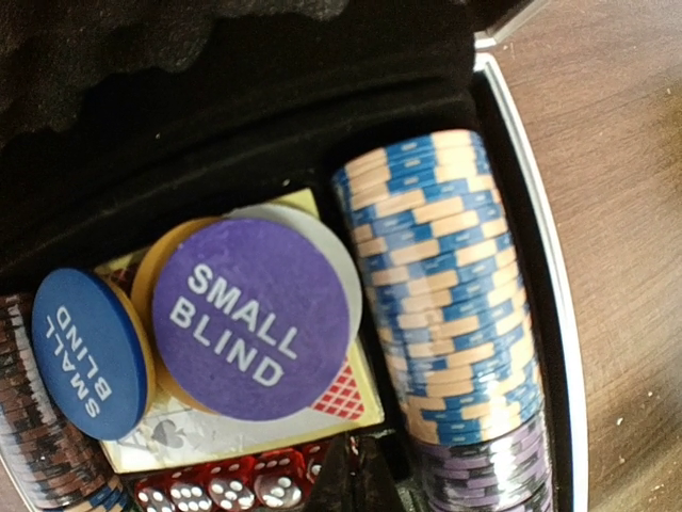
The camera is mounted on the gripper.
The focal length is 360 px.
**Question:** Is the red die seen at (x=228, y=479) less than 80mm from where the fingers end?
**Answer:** Yes.

